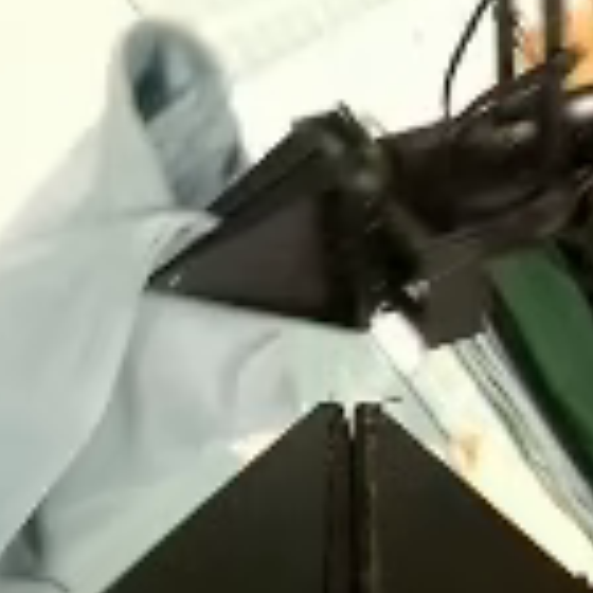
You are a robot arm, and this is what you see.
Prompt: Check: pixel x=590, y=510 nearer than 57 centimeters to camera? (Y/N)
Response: N

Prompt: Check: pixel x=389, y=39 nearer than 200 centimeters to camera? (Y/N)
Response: Y

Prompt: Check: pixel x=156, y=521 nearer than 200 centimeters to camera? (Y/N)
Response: Y

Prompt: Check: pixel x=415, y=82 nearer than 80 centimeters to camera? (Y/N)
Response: N

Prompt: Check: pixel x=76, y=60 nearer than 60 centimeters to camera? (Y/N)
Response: N

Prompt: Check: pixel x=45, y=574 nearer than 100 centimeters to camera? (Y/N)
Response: Y

